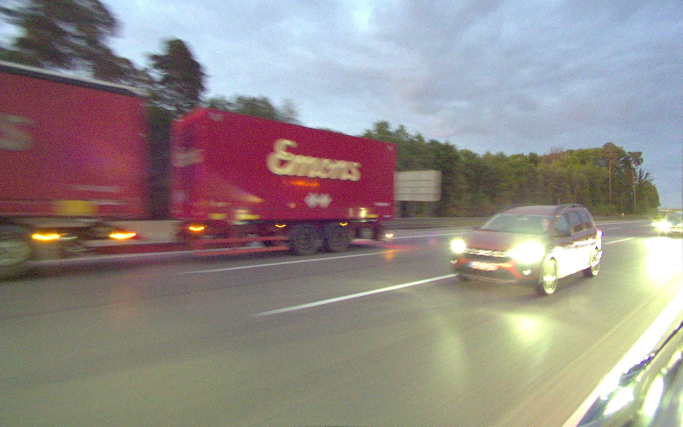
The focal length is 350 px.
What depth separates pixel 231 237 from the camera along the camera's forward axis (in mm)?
9516

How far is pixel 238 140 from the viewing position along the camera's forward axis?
9.54m

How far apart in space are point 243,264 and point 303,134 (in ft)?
14.1

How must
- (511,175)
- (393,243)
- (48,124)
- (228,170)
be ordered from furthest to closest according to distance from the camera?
1. (511,175)
2. (393,243)
3. (228,170)
4. (48,124)

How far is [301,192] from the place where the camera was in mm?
10867

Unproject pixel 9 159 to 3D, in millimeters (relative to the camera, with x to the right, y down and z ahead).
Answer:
(-6170, -904, 6658)

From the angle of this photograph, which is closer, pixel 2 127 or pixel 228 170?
pixel 2 127

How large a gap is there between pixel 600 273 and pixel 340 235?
7.14m

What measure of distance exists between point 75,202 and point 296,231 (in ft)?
20.3

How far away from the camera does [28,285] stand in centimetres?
643

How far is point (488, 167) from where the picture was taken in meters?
77.9

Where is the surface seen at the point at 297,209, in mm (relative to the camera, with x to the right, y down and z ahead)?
(-1214, 6, 10793)

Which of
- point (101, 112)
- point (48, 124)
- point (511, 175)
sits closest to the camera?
point (48, 124)

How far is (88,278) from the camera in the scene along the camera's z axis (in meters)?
7.13

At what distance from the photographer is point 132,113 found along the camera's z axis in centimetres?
794

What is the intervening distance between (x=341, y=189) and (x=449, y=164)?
5829 cm

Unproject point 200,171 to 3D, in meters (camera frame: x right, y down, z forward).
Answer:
(-4.12, -1.10, 10.68)

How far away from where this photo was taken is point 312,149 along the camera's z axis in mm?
11167

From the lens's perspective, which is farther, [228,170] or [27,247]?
[228,170]

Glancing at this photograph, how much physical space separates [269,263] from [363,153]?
5.34m

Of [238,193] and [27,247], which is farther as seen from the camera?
[238,193]

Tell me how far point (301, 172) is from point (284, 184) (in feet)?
2.36

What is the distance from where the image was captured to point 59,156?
23.4 ft
